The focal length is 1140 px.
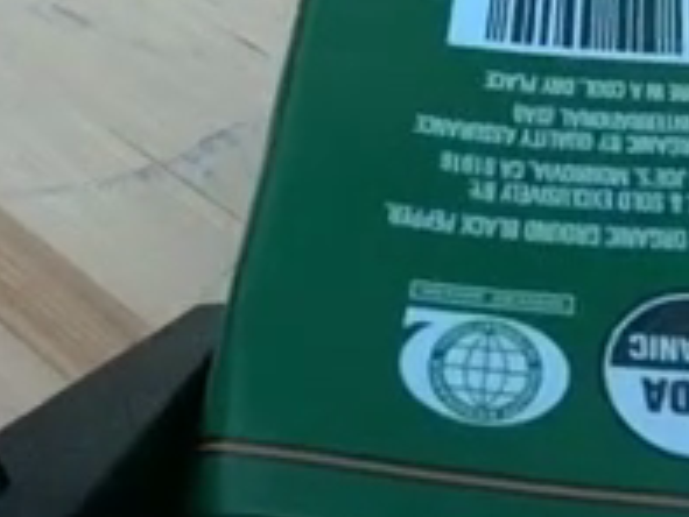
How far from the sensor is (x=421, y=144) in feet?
0.304

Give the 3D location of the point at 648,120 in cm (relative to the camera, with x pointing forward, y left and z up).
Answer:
(9.2, -2.5, 1.2)

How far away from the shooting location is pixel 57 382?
0.119m

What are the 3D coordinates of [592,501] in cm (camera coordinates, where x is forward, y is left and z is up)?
(7.7, -1.7, -1.6)

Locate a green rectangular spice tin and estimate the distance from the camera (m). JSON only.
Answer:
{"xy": [582, 239], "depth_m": 0.087}

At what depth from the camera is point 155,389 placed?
3.47 inches

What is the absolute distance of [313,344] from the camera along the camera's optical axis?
0.277ft

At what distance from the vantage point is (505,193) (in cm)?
9.0

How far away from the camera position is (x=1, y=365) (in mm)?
120

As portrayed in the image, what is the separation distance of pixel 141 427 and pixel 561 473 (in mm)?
29

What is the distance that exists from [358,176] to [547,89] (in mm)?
18

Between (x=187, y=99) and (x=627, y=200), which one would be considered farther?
(x=187, y=99)

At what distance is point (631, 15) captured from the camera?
0.322ft

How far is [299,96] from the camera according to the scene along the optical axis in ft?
0.316

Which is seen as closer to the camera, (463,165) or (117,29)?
(463,165)

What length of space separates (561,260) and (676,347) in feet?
0.036
